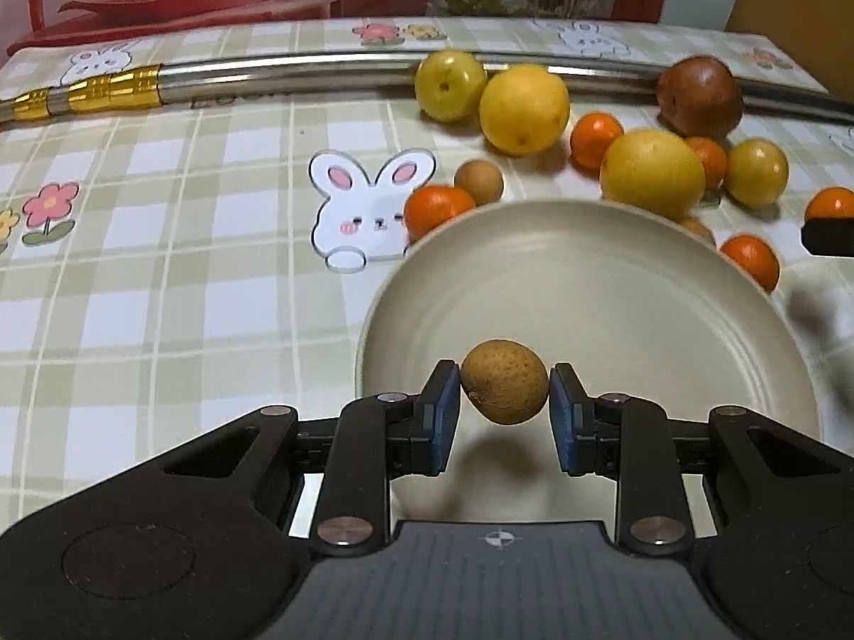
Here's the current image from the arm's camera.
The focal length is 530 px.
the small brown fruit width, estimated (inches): 1.1
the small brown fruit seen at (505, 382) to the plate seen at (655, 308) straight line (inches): 5.1
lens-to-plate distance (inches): 9.9
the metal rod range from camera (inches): 12.9
